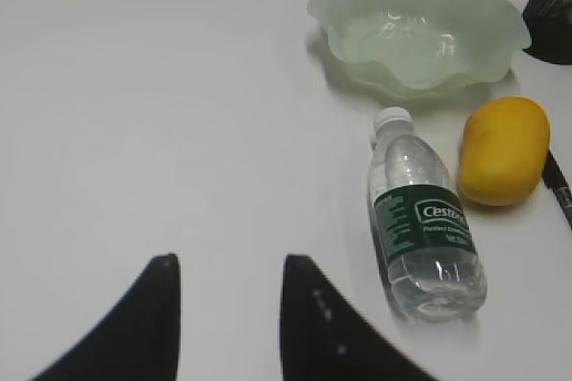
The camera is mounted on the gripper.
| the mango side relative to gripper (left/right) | right |
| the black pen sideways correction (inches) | right by 11 |
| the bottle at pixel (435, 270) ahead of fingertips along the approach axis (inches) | 8 |
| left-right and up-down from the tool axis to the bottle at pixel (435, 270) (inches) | right by 5 and down by 5 |
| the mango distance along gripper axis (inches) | 12 |
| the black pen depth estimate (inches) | 18 |
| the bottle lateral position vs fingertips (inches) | right by 5 |
